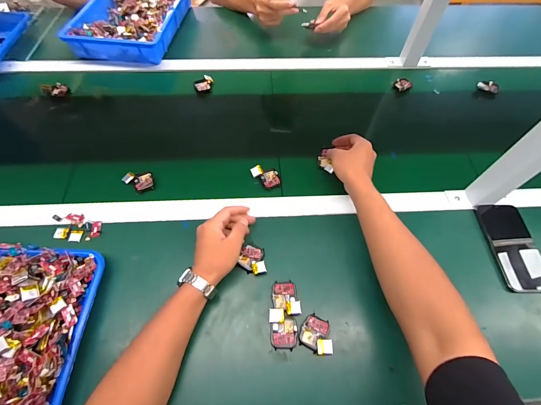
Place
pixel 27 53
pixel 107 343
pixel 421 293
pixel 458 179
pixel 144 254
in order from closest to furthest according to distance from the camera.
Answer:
pixel 421 293 < pixel 107 343 < pixel 144 254 < pixel 458 179 < pixel 27 53

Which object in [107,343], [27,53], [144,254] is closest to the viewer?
[107,343]

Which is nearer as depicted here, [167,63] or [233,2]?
[167,63]

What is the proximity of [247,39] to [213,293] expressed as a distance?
2.528 feet

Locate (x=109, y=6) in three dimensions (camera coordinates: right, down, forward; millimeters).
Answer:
(-458, -561, 810)

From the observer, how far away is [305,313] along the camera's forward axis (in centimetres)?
44.2

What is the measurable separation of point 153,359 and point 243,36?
0.865 meters

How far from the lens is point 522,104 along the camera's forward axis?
2.145 ft

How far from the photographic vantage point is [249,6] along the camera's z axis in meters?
0.805

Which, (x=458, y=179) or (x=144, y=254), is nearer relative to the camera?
(x=144, y=254)

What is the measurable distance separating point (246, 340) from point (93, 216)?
0.341 metres

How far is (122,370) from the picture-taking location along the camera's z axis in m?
0.342

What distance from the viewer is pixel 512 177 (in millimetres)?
462

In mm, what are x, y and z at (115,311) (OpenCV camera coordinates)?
(-231, 162, 421)

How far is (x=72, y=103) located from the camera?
43.48 inches

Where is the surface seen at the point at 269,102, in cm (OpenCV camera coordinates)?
(-0.5, -42.3, 120.4)

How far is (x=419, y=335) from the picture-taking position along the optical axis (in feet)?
1.109

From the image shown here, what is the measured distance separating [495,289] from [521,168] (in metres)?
0.195

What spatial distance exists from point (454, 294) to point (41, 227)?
0.639 m

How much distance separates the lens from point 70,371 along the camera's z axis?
0.370 m

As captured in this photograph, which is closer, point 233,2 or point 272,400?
point 272,400

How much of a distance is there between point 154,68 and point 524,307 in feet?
2.993

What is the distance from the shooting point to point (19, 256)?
0.424 meters
